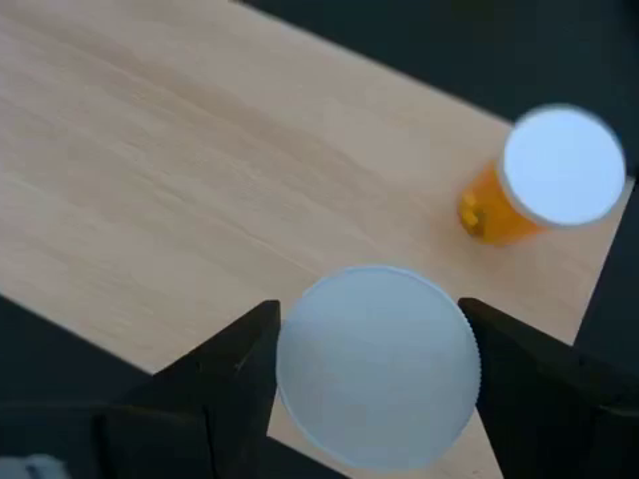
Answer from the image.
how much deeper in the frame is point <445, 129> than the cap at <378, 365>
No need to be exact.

Behind the cap at <378, 365>, at a greater camera distance, sits point <445, 129>, by 135 millimeters.

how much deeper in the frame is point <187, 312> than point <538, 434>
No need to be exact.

Behind point <538, 434>, at a greater camera distance, sits point <187, 312>, by 142 millimeters.

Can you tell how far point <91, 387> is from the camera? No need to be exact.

In this image, the depth of point <91, 387> is roughly 212 millimeters.

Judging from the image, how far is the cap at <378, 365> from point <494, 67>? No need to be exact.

In the real scene, the cap at <378, 365> and point <494, 67> are separated by 208 millimeters, point to point.

